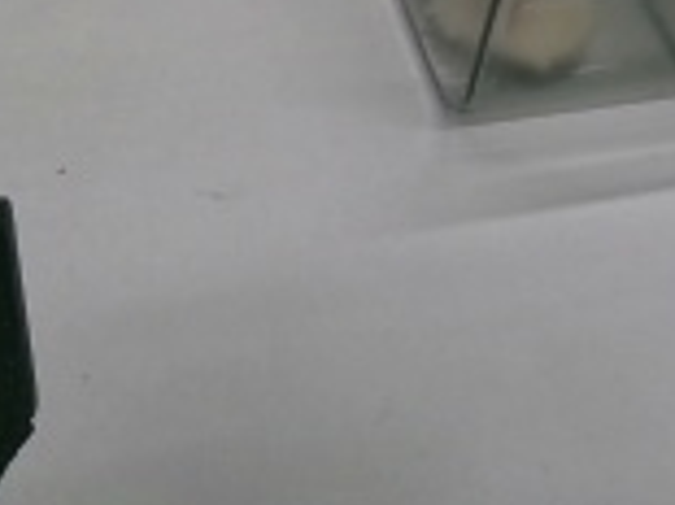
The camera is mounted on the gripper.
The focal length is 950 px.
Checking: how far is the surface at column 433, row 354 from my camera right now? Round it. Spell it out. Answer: seventeen centimetres
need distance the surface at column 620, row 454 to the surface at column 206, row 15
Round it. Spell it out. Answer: thirteen centimetres
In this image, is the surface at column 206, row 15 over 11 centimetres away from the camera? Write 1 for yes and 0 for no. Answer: 1
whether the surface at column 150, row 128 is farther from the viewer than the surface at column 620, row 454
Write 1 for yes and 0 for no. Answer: 1
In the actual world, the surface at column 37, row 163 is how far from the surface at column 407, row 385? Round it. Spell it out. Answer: eight centimetres
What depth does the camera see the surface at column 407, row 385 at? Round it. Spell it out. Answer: seventeen centimetres
